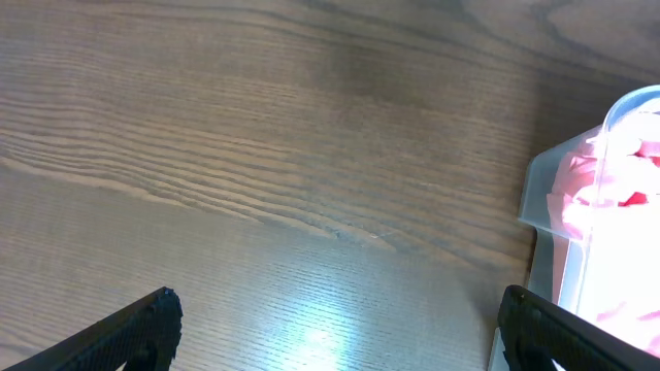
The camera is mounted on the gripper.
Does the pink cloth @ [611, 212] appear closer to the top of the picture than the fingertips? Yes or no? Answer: Yes.
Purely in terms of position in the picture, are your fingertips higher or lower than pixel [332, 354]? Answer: The fingertips are higher in the picture.
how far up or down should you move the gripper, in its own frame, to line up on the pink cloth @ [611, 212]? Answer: It's 3.5 cm down.
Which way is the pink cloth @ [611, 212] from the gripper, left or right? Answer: It's right for the pink cloth @ [611, 212].
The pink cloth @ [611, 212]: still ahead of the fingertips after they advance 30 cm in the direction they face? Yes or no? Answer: No.
